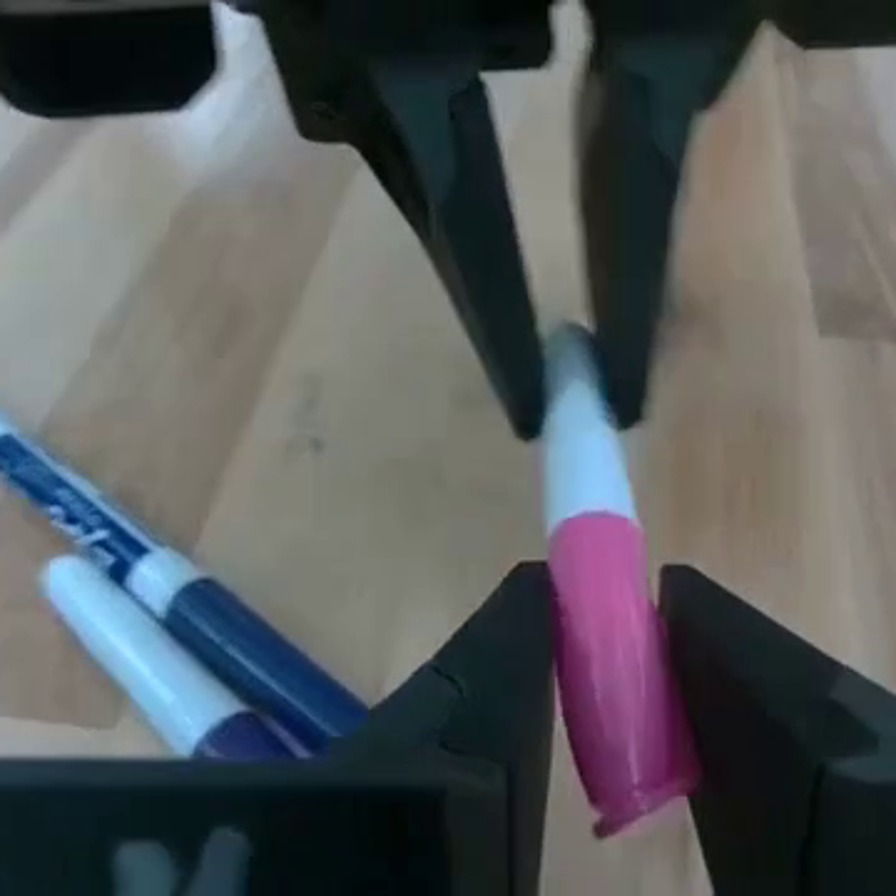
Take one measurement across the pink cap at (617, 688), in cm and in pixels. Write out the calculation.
Actual span ~ 3.7 cm
Edge pixels: (577, 516), (647, 812)
Span in the image = sqrt((647 - 577)**2 + (812 - 516)**2) = 304 px
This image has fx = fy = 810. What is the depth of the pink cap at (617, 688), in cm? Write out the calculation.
Distance from the camera = focal length * actual span / span in the image = 810 * 3.7 / 304 = 9.9 cm
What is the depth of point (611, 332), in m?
0.138
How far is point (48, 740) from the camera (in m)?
0.134
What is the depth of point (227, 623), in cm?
13.8
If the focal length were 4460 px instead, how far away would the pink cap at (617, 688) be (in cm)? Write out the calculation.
Distance from the camera = focal length * actual span / span in the image = 4460 * 3.7 / 304 = 54.3 cm
